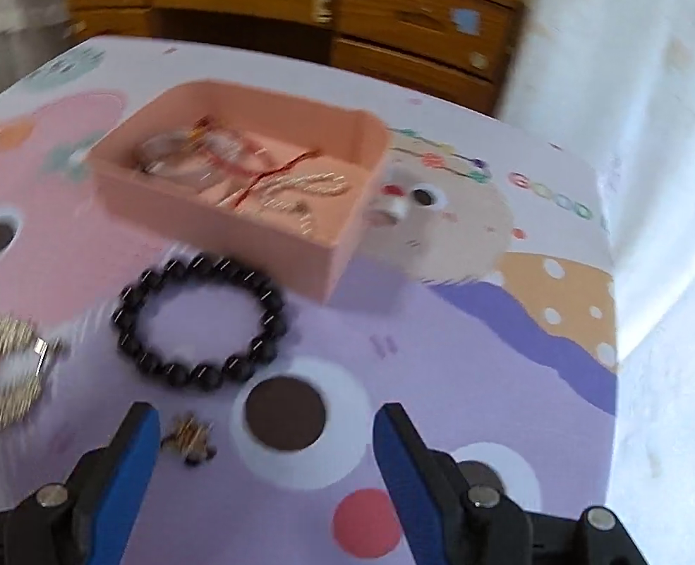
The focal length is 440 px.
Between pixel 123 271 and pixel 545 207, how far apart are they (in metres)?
0.318

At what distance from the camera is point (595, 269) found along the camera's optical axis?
295 mm

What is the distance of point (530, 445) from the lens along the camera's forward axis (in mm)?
204

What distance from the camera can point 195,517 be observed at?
0.524 feet

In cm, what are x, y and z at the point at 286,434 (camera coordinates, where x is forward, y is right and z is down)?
(19.1, -2.7, 7.1)

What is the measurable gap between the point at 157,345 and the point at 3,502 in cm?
11.9

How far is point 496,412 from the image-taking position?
214mm

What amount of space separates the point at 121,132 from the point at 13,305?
0.446ft

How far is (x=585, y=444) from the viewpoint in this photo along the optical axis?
20.8 centimetres

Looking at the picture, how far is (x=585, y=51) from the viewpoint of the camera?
0.361 m

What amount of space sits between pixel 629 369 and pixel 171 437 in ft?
0.883

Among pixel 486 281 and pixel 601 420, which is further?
pixel 486 281

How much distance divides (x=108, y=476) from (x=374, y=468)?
0.139m

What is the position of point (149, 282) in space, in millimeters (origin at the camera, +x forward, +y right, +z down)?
(219, -107, 0)

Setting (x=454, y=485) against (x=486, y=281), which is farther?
(x=486, y=281)

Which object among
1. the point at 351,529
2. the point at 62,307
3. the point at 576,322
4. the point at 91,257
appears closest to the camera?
the point at 351,529

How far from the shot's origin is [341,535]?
166 mm

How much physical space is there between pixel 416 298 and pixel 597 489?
6.21 inches

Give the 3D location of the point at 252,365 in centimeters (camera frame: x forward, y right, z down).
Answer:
(20.0, -4.5, 3.9)

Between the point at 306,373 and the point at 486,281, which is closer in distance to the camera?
the point at 306,373

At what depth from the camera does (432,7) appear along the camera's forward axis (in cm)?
67.5

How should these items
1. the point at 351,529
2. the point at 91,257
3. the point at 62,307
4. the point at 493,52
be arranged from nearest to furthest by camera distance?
the point at 351,529 < the point at 62,307 < the point at 91,257 < the point at 493,52

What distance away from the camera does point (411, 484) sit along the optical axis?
0.087 metres
